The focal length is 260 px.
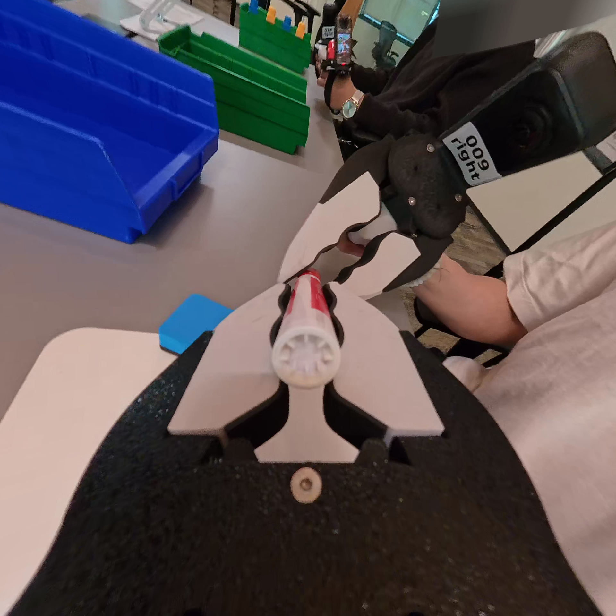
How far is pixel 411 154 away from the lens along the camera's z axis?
0.17 metres

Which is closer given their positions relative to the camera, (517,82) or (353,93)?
(517,82)

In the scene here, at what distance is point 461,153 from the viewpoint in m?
0.17

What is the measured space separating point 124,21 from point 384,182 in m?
1.03

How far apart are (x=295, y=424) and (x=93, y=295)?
0.20 meters

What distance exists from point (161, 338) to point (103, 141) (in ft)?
1.01

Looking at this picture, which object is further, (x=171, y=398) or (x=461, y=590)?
(x=171, y=398)

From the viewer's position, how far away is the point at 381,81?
1.00 metres

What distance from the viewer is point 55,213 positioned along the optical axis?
232mm

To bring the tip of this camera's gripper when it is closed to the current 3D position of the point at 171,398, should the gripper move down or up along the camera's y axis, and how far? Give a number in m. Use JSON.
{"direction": "down", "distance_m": 0.035}

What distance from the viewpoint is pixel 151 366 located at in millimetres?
195

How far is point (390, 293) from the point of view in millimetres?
350

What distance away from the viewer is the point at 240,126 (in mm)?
548

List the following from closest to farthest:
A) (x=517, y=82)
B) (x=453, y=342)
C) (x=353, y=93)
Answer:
(x=517, y=82) → (x=353, y=93) → (x=453, y=342)

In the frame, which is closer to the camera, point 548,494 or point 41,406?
point 41,406

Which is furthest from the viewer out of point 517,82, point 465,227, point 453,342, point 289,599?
point 465,227

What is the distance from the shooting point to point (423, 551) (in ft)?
0.14

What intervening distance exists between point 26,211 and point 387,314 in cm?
37.9

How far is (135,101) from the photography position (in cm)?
32.1

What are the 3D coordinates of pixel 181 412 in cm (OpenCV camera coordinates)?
(-3.2, 2.7, 6.6)

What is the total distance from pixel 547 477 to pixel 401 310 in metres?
0.20

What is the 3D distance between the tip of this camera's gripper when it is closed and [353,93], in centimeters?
90.7

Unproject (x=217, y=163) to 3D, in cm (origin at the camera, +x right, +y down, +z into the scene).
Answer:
(-13.7, -21.8, 39.1)

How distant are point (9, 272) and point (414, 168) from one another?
311 millimetres

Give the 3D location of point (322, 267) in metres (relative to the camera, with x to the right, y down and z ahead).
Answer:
(0.018, -0.052, 0.332)

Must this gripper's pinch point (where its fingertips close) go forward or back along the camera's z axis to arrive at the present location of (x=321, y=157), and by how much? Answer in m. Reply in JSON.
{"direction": "forward", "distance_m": 0.504}

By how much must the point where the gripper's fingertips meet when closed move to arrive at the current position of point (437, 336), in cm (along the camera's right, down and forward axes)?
(71.7, 16.9, 128.6)
